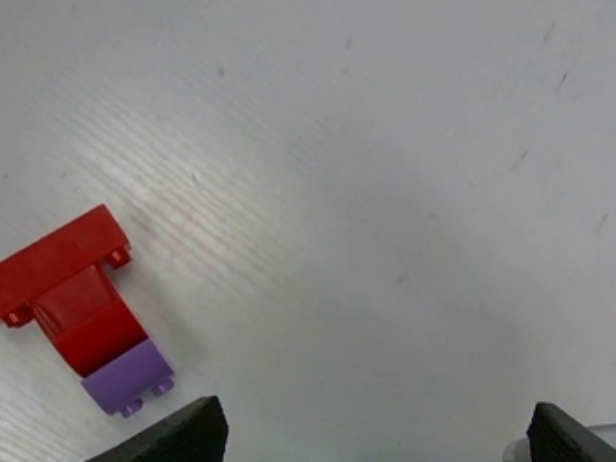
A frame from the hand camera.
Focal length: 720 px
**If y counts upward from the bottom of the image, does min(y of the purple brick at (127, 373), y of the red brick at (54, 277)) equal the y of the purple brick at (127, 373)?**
yes

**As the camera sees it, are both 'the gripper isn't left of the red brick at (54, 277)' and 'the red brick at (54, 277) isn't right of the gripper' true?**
yes

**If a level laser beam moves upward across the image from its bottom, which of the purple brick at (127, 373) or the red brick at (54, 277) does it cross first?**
the purple brick

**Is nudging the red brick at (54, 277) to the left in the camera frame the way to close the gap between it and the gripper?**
no

